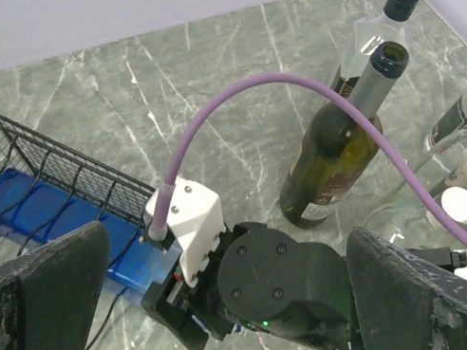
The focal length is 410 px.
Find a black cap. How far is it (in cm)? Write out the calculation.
Pixel: (391, 56)
Opposite edges: (375, 48), (404, 68)
Span in pixels = √((404 - 375)² + (68 - 48)²) = 35 px
Actual span ≈ 2.7 cm
Depth = focal length × actual span / span in pixels = 410 × 2.7 / 35 = 31.6 cm
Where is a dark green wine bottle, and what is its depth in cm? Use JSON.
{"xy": [338, 149], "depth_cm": 39.9}
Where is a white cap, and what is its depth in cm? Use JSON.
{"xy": [458, 201], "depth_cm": 33.4}
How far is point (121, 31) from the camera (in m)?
0.670
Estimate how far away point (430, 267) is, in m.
0.101
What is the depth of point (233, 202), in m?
0.565
